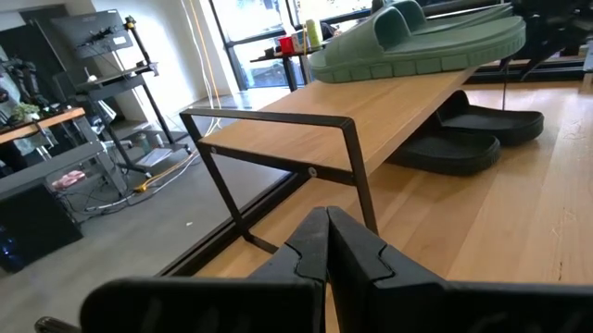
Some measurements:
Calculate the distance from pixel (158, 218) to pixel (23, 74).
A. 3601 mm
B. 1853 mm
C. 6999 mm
B. 1853 mm
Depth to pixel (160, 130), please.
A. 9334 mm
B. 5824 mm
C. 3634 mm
C. 3634 mm
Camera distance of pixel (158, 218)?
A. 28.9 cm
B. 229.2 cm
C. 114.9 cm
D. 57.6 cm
B. 229.2 cm
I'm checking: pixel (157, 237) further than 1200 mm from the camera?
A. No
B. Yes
B. Yes
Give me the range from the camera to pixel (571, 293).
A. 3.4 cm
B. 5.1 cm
A. 3.4 cm
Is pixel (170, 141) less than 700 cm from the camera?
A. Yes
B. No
A. Yes
